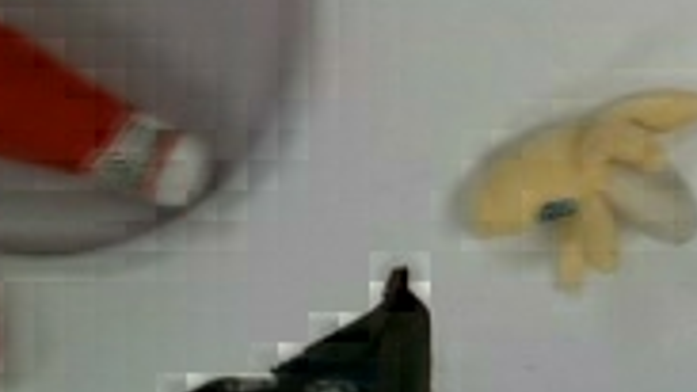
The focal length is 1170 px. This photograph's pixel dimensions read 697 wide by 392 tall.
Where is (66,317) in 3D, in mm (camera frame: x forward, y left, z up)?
(572, 131, -56)

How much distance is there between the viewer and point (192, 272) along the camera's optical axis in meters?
0.569

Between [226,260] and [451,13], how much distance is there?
0.159 meters

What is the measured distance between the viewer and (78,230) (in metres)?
0.559

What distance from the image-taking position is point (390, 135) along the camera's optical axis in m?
0.561

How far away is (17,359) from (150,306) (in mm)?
65

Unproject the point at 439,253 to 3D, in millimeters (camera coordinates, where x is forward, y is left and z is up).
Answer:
(559, -43, -27)

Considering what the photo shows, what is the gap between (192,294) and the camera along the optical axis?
569 mm

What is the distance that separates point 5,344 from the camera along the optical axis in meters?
0.573

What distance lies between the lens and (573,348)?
1.832ft

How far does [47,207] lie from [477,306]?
0.205 meters

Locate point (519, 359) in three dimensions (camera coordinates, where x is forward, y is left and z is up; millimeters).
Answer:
(560, -82, -78)

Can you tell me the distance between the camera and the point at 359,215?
563mm

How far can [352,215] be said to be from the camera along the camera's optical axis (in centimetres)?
56.3

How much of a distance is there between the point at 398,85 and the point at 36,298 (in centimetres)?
19.7

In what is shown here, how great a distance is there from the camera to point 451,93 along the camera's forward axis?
0.559m
